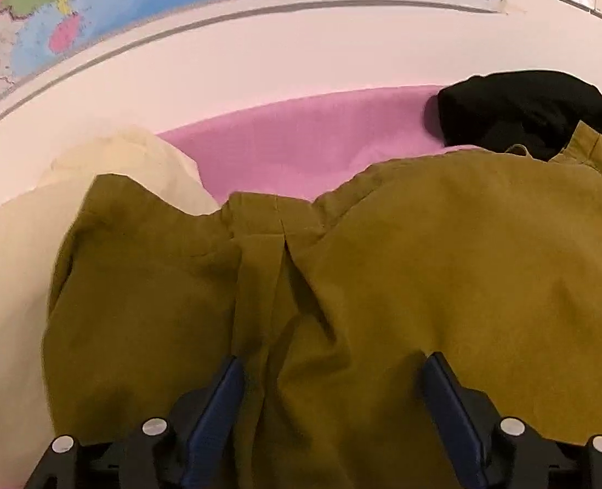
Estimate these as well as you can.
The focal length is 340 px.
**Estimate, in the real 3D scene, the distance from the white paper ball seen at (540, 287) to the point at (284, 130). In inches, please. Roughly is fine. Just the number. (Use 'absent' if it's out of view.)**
absent

**Do you have the olive-brown garment in sight? (yes/no)**
Yes.

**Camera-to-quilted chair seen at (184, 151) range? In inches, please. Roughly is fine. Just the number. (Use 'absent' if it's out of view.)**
absent

